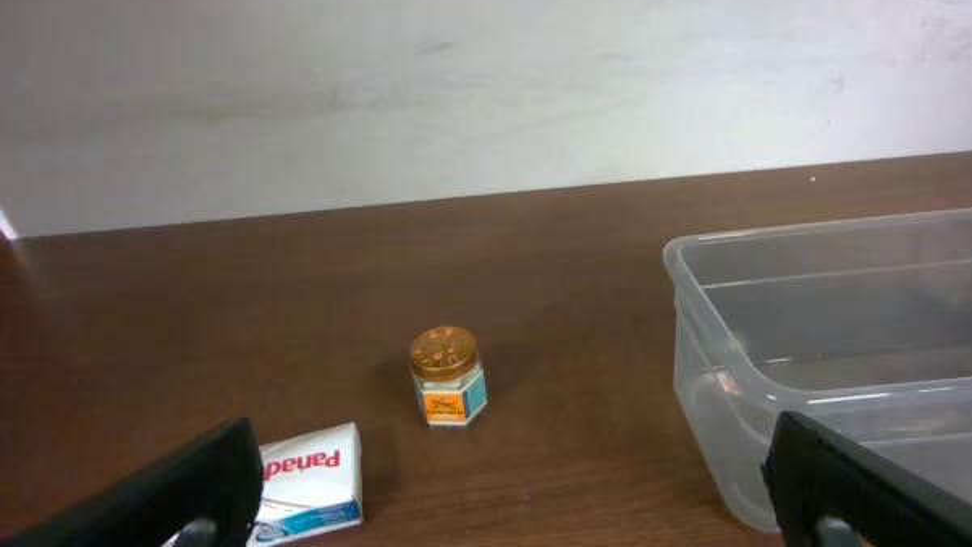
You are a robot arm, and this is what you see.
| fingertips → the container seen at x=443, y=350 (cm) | 21 |
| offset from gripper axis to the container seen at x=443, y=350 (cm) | 4 to the left and 11 down |
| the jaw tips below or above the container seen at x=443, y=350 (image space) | below |
